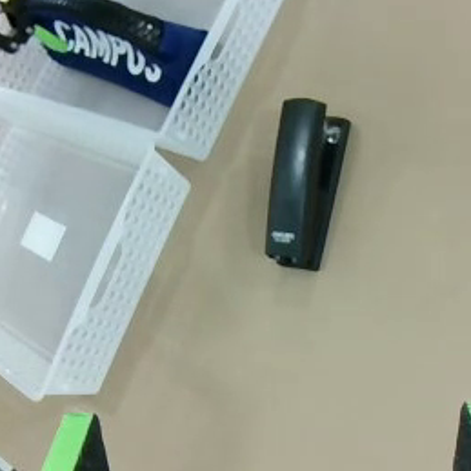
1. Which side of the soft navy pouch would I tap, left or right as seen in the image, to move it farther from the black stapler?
Right
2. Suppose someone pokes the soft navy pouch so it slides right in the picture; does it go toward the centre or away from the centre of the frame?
Toward the centre
